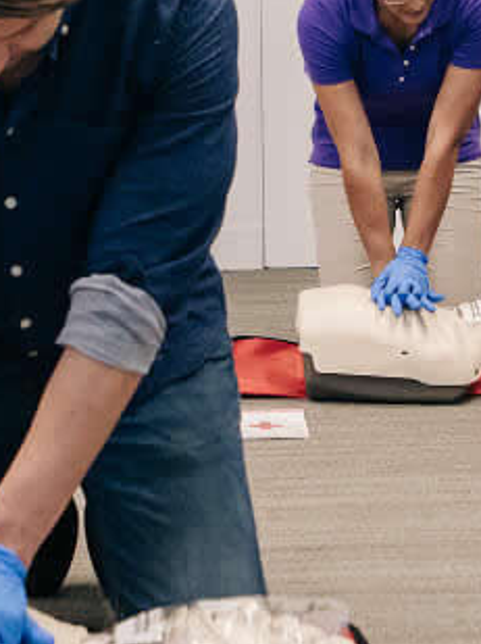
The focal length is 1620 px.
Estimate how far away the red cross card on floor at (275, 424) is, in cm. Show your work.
Edge pixels: (240, 424), (307, 424)
Actual span ≈ 10.8 cm
Span in the image = 307 − 240 = 67 px
Depth = focal length × actual span / span in the image = 1620 × 10.8 / 67 = 261.1 cm
